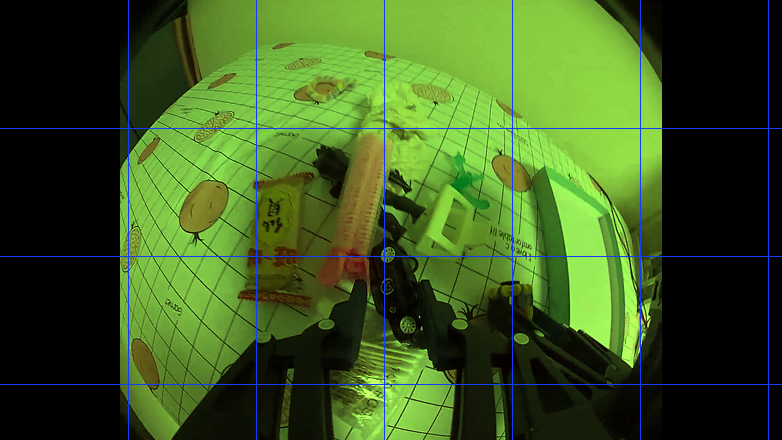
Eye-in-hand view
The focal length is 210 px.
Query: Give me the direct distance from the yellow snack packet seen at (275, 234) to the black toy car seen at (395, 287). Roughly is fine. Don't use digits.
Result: nine centimetres
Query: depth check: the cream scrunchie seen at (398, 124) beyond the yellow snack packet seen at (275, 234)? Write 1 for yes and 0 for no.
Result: 1
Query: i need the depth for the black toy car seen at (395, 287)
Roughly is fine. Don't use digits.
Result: eleven centimetres
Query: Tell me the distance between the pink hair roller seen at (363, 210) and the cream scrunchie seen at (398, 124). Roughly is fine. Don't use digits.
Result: ten centimetres
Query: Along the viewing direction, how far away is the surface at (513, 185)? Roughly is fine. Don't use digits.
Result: twenty-two centimetres
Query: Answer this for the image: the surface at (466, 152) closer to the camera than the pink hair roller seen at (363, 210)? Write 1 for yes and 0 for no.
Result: 0
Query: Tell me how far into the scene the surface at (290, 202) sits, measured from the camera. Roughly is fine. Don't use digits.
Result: fourteen centimetres
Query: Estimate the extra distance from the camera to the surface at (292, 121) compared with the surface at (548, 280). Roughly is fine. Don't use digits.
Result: three centimetres
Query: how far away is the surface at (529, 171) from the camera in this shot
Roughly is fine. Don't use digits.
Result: twenty-four centimetres
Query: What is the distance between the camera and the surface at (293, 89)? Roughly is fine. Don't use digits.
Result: twenty-three centimetres
